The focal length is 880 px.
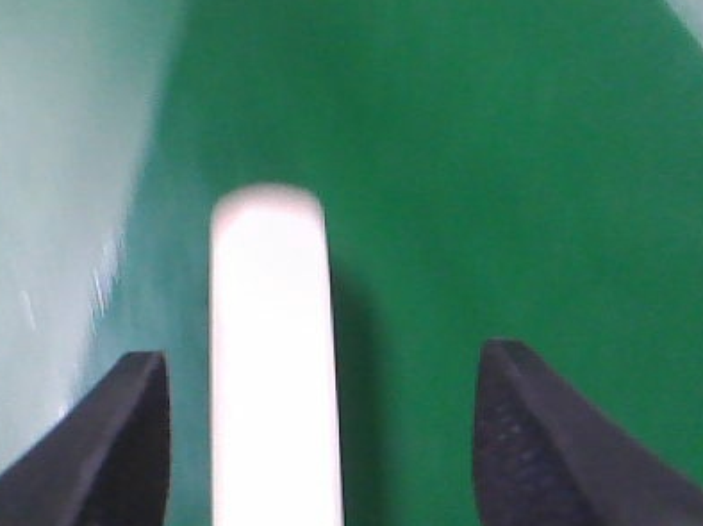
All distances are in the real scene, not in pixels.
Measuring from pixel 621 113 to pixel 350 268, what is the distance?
0.14 meters

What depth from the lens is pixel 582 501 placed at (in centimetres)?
8.3

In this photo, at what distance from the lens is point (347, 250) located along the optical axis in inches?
14.00

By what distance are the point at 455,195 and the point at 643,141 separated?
3.32 inches

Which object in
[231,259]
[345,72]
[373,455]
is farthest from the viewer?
[345,72]

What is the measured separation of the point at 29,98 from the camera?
0.37 meters

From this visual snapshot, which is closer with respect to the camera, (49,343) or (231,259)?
(231,259)

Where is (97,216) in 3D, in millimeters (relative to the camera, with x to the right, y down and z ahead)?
(-103, -19, 355)

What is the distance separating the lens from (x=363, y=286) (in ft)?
1.15

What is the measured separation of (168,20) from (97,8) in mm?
33

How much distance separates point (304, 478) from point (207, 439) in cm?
7.1

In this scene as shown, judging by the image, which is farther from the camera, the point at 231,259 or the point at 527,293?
the point at 527,293

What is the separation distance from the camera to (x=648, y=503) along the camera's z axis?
81mm

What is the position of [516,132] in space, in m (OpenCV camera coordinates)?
(0.070, -0.056, 0.376)

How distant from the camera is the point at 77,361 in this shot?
33.6cm

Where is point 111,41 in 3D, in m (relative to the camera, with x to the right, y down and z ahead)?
(-0.106, -0.098, 0.382)

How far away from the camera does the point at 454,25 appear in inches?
15.46

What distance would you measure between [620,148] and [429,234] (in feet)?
0.30

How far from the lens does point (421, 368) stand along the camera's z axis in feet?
1.12

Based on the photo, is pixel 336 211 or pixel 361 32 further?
pixel 361 32

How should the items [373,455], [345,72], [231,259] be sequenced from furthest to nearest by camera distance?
[345,72] → [373,455] → [231,259]

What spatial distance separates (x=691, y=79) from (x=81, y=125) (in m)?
0.27

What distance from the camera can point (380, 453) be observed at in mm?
331
